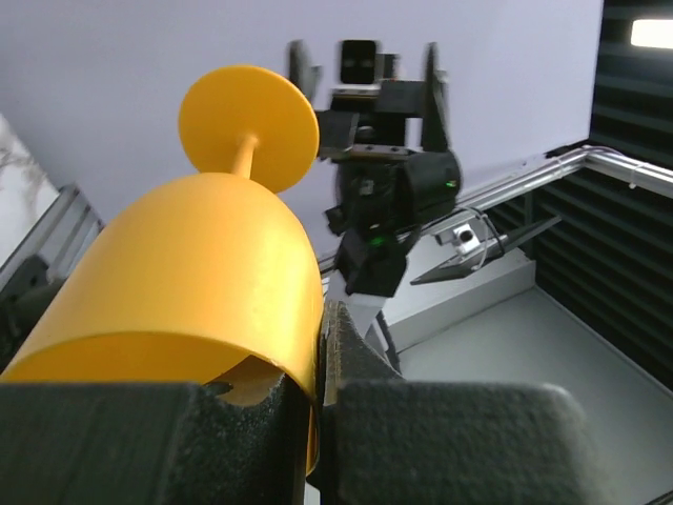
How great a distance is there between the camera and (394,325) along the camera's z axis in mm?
2615

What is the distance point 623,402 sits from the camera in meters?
2.212

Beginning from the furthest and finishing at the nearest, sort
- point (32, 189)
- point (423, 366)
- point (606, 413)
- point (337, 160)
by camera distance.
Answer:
point (423, 366)
point (606, 413)
point (32, 189)
point (337, 160)

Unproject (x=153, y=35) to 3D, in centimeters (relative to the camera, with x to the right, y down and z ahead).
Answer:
(-25.8, -30.6, 56.1)

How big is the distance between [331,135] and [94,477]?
321mm

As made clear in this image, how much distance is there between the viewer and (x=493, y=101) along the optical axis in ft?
2.370

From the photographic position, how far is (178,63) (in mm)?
585

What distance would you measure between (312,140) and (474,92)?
63.9 centimetres

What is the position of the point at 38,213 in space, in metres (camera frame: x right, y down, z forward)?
(-0.374, -0.056, 0.506)

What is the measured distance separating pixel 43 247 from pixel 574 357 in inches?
107.92

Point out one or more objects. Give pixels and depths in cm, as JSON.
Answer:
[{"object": "bowl wall", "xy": [179, 284], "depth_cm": 8.8}]

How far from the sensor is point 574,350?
251.5cm

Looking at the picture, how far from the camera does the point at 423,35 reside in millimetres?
638

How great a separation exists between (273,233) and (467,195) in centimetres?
74.4

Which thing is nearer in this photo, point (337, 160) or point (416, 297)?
point (337, 160)

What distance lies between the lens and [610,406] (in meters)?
2.202

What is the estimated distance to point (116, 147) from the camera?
0.611 m

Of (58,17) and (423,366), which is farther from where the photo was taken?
(423,366)
